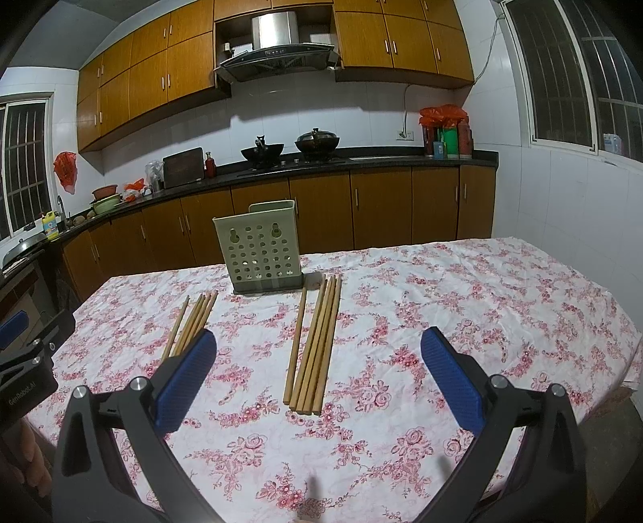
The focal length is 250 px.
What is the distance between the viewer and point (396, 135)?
186.7 cm

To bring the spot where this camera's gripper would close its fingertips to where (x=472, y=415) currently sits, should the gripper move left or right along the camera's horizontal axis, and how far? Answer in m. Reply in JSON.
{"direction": "right", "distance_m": 0.050}

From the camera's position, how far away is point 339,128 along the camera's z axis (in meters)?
1.837

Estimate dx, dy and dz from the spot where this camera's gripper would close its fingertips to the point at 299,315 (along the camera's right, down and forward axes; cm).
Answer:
(-3.1, 4.0, 22.4)

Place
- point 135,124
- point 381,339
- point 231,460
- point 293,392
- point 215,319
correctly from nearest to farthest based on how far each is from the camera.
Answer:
point 231,460, point 293,392, point 381,339, point 215,319, point 135,124

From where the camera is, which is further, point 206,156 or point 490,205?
point 206,156

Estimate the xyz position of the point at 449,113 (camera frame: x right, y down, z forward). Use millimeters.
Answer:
(1085, -1248, 1588)

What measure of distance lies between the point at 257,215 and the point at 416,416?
0.339 m

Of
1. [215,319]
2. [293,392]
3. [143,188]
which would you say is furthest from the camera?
[143,188]

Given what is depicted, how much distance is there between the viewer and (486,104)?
130.9 centimetres

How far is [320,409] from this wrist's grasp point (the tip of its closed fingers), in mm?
135

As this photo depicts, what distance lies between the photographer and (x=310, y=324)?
0.341 metres

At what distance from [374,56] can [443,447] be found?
2.011 meters

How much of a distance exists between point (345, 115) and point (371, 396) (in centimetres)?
207.9

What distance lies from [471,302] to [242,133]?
6.791 ft

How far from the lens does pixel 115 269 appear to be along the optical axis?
1.496m

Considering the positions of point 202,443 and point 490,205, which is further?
point 490,205

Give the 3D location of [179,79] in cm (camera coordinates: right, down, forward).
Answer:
(-105.7, -137.7, 124.1)

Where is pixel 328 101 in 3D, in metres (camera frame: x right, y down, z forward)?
(0.070, -1.329, 1.738)

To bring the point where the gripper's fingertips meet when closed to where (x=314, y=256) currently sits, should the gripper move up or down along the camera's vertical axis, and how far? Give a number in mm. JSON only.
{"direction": "up", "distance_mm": 50}

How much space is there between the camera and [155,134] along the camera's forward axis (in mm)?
1719

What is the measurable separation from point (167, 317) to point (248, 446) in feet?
0.964

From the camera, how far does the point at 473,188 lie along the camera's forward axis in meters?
1.506

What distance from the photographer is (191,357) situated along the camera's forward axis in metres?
0.087

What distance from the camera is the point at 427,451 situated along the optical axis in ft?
0.504

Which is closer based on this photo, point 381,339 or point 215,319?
point 381,339

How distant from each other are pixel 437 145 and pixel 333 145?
85.9 cm
